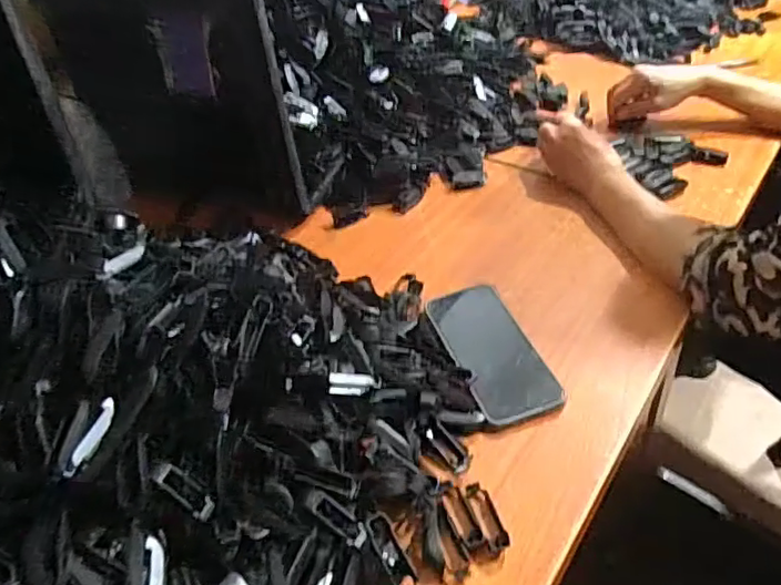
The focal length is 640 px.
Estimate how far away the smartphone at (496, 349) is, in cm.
61.5
